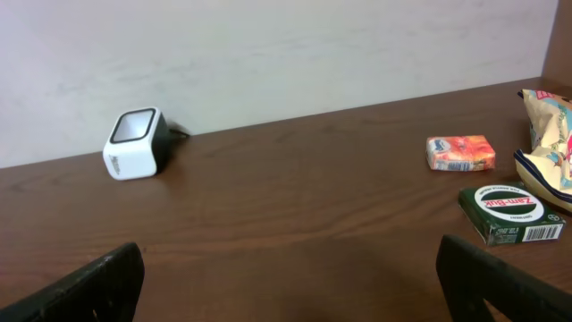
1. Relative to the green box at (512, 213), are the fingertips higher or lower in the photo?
lower
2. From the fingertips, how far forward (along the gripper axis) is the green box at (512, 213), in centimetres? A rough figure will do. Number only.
17
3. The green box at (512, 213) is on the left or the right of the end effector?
right
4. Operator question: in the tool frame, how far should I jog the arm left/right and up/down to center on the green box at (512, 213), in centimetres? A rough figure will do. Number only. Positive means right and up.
(23, -10)
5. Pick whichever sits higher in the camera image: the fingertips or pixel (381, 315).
the fingertips
